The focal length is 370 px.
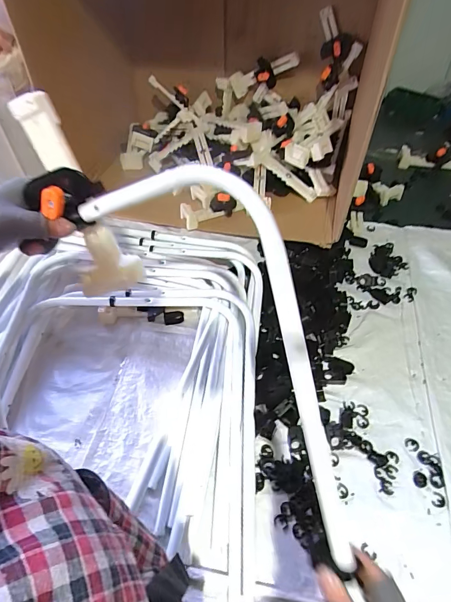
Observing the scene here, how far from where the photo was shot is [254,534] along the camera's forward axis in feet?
1.699

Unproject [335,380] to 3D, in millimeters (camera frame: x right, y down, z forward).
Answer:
(202, 145, 684)

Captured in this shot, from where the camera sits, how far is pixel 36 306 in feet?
2.244

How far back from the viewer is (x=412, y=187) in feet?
3.713

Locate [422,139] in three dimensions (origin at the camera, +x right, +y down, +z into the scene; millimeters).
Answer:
(730, -598, 1384)

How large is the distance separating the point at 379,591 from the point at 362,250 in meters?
0.749

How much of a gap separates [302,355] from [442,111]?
5.186 feet

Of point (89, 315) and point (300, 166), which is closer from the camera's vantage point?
point (89, 315)

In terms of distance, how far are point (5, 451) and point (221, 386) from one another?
1.410 ft

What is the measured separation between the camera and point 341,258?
2.904 feet

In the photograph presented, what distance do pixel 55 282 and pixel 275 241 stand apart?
0.587 m

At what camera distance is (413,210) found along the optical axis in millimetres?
1047

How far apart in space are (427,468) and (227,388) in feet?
1.095

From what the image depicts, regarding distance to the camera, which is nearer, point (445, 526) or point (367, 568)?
point (367, 568)

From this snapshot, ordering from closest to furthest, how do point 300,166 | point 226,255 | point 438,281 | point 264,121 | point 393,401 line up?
point 393,401, point 226,255, point 438,281, point 300,166, point 264,121

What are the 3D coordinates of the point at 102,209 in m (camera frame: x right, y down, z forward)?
(-0.115, -0.086, 0.351)

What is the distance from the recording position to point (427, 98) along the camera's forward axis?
149.5cm

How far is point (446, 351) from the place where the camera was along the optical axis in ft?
2.391

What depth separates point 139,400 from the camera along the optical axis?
2.140 feet

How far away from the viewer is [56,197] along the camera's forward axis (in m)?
0.347

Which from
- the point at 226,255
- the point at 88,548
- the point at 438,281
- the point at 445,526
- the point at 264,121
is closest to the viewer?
the point at 88,548

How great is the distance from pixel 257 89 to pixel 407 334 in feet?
2.847

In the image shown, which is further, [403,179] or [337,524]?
[403,179]
